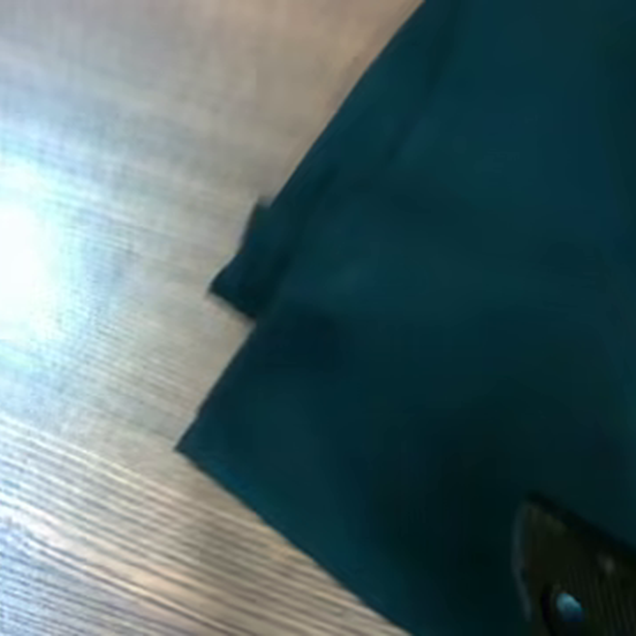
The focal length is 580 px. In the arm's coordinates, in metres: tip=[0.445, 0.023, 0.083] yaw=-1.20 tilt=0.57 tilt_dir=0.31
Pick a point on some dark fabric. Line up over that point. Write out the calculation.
Dark fabric: at (522, 274)
Going straight down, the gripper lands at: (242, 454)
Error right in the image: about 0.095 m
Error up in the image: about 0.061 m
Image right, in the arm's axes = (cos(yaw), sin(yaw)) = (cos(-1.20), sin(-1.20)) = (0.362, -0.932)
Image up, in the arm's axes = (-sin(yaw), cos(yaw)) = (0.932, 0.362)
Move = error right * image right + error up * image up = 0.095 * (0.362, -0.932) + 0.061 * (0.932, 0.362) = (0.091, -0.066) m
Target = tip + move = (0.445, 0.023) + (0.091, -0.066) = (0.536, -0.043) m
Distance to move = sqrt(0.091^2 + (-0.066)^2) = 0.112 m
Lined up already (within 0.02 m)? 0.112 >= 0.02, so no
